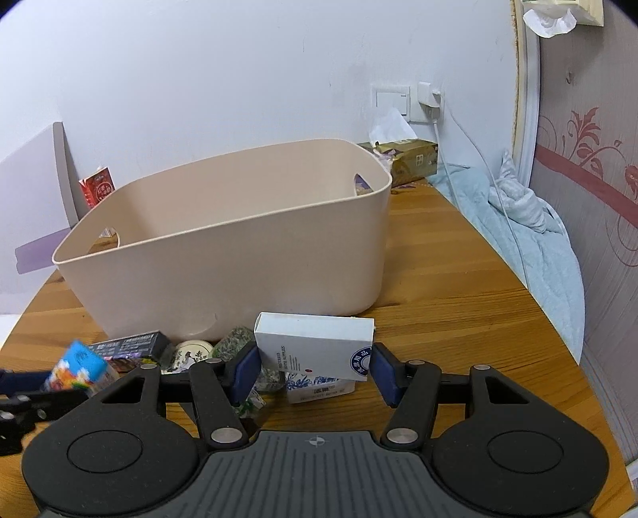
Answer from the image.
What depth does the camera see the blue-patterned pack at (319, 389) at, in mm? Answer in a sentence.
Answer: The z-distance from the camera to the blue-patterned pack at (319, 389) is 191 millimetres.
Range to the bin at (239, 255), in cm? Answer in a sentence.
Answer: The bin at (239, 255) appears at a camera distance of 18.5 centimetres.
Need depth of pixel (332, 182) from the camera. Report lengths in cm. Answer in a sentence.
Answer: Seen from the camera, pixel (332, 182) lies at a depth of 35.3 centimetres.
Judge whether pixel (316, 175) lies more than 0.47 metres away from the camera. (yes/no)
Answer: no
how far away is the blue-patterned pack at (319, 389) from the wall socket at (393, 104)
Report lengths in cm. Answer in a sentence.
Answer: The distance from the wall socket at (393, 104) to the blue-patterned pack at (319, 389) is 60.8 centimetres.
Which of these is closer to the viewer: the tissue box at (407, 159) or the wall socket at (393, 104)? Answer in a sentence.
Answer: In the depth comparison of the tissue box at (407, 159) and the wall socket at (393, 104), the closer one is the tissue box.
